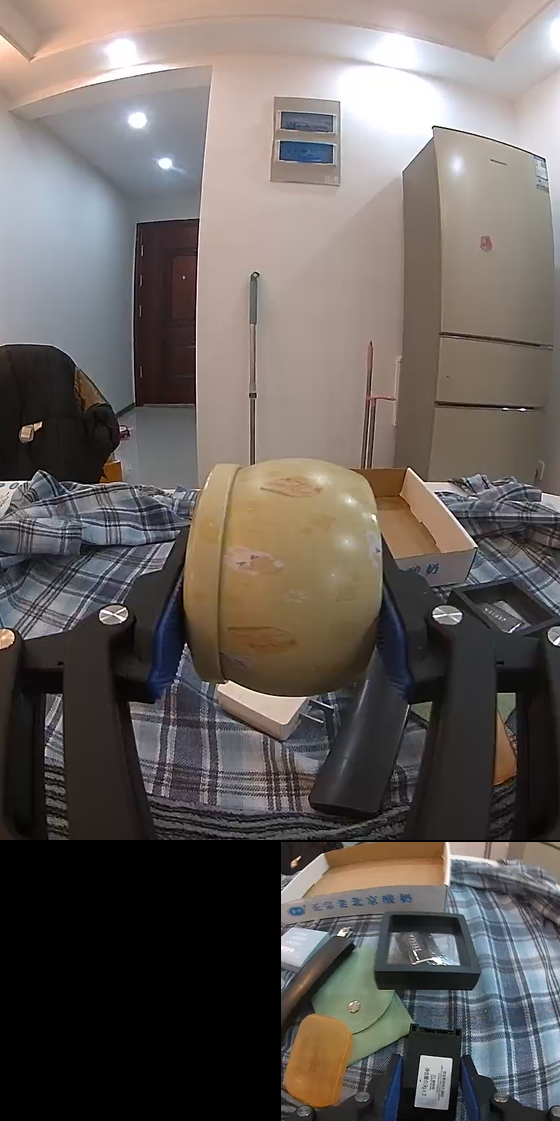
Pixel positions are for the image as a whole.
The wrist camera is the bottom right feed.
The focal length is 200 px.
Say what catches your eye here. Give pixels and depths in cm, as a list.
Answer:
- black frame box (426,951): 14.5 cm
- green pouch (362,1000): 14.9 cm
- orange case (318,1061): 10.9 cm

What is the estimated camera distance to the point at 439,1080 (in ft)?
0.333

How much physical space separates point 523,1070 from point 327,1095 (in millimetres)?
133

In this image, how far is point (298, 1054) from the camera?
0.111 m

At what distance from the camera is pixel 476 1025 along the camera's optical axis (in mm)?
139

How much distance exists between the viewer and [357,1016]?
0.466ft

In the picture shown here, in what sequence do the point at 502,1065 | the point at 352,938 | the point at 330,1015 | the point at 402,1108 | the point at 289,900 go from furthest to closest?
the point at 289,900
the point at 352,938
the point at 330,1015
the point at 502,1065
the point at 402,1108

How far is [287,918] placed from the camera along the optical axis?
0.223 m

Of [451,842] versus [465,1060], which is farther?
[451,842]

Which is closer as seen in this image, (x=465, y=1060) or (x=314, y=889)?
(x=465, y=1060)

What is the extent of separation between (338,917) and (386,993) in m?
0.142

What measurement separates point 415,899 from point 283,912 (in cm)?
18.2

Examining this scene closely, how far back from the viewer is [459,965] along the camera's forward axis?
5.54 inches

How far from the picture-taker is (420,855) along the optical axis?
31.0 cm

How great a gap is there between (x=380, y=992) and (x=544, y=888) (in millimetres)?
222

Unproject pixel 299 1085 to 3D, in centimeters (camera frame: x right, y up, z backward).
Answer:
(-8.1, -6.5, -9.9)

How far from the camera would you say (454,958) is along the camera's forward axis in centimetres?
14.5

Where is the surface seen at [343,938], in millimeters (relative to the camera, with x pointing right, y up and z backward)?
(-69, 40, -166)
